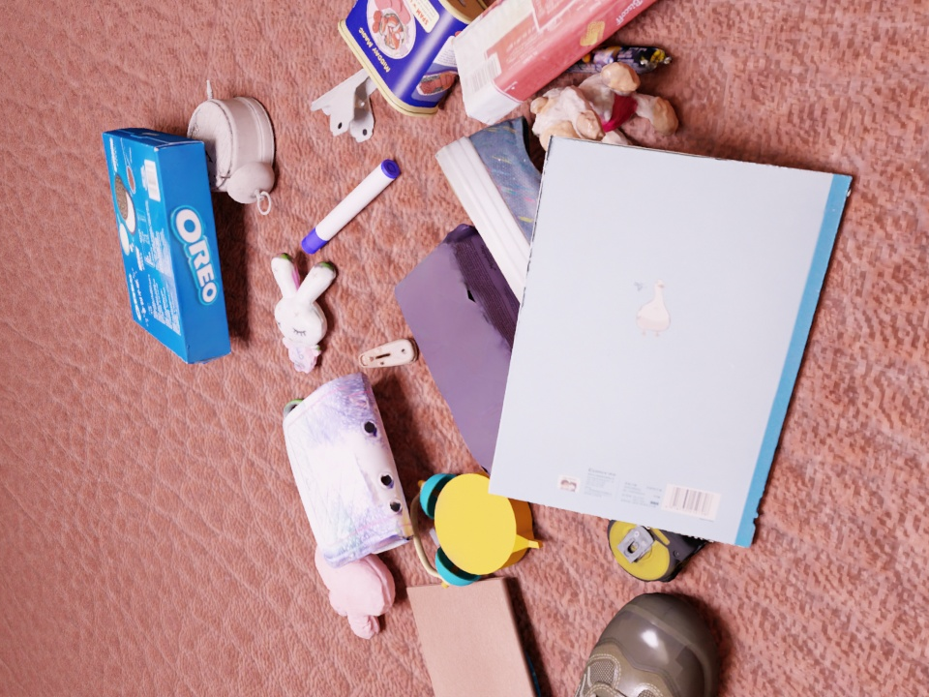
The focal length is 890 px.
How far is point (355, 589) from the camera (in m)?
0.874
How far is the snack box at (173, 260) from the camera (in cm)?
100.5
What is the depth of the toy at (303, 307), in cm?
90.6
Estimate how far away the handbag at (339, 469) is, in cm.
83.0
